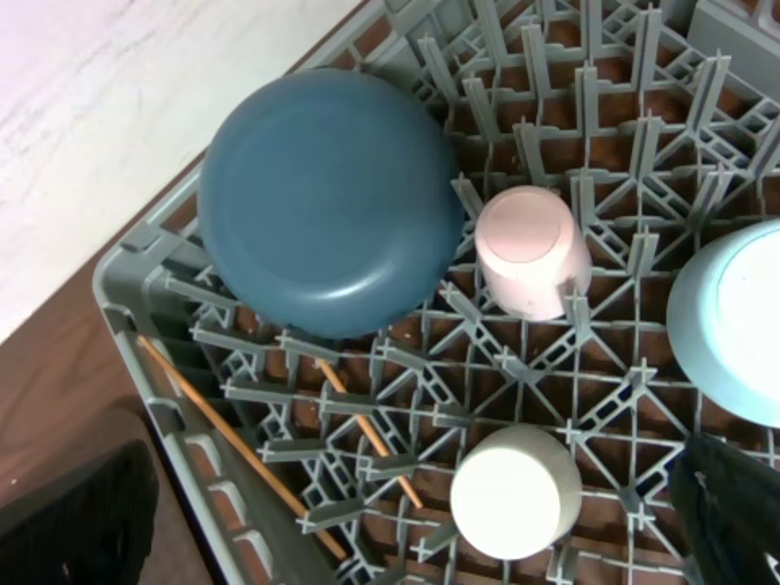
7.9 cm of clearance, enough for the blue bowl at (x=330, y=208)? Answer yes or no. no
